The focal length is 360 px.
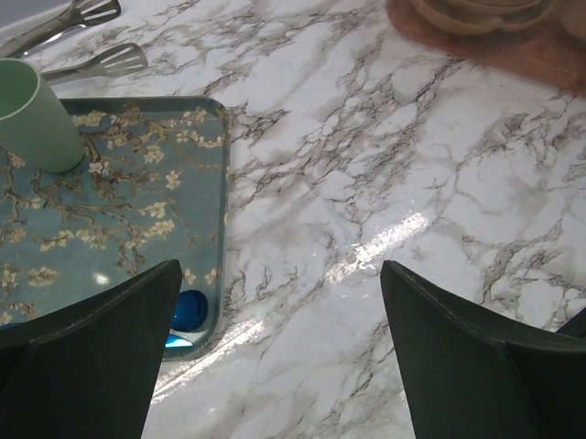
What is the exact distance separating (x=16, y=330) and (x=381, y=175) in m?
0.390

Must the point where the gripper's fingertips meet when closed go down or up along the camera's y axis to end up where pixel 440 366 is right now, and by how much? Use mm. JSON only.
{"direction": "down", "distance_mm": 17}

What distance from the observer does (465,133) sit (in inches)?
17.54

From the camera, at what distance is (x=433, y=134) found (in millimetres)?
445

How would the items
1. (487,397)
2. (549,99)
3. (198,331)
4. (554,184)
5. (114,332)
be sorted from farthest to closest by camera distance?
(549,99)
(554,184)
(198,331)
(114,332)
(487,397)

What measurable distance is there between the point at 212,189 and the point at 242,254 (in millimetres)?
84

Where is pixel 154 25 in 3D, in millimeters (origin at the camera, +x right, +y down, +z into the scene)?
(-204, -288, 514)

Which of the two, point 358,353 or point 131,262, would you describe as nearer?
point 358,353

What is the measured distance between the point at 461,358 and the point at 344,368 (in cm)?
28.9

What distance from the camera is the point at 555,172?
42.6cm

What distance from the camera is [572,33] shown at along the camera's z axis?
0.507 m

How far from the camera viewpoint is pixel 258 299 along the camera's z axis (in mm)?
369

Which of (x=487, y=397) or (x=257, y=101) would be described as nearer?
(x=487, y=397)

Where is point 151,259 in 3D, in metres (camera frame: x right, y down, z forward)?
(-0.152, 0.037, 0.378)

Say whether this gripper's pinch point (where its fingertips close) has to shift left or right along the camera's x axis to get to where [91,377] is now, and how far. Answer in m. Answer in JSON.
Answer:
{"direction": "left", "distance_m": 0.043}

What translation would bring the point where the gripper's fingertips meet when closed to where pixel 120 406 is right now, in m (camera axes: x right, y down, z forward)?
(-0.043, 0.033, -0.049)

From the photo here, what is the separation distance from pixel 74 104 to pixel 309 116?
29.5 centimetres

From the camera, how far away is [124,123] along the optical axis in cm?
44.2

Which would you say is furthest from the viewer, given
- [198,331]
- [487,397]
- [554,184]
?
[554,184]

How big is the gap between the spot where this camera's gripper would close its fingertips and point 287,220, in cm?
25.3

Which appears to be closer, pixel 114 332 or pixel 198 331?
pixel 114 332

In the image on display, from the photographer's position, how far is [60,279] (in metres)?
0.369

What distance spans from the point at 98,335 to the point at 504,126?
0.503m

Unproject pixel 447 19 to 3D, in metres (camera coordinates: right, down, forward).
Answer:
(0.202, -0.272, 0.471)

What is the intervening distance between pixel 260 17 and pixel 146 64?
178 mm

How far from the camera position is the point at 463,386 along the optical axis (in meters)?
0.078

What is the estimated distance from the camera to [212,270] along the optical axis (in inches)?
14.77
